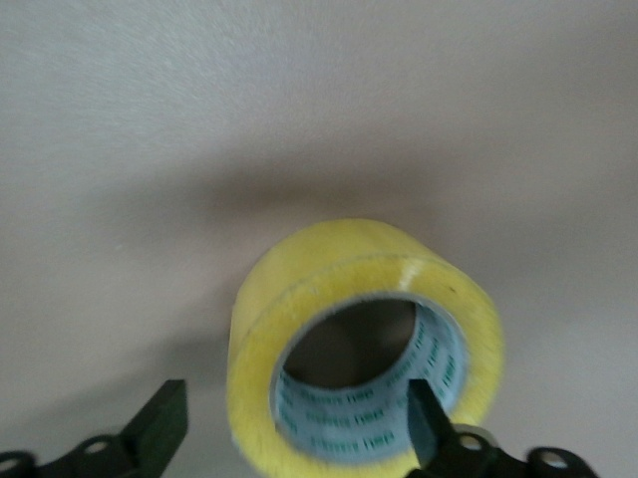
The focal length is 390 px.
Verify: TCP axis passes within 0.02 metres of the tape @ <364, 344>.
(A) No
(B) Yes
A
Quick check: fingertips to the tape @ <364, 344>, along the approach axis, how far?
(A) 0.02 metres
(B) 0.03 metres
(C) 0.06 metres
B
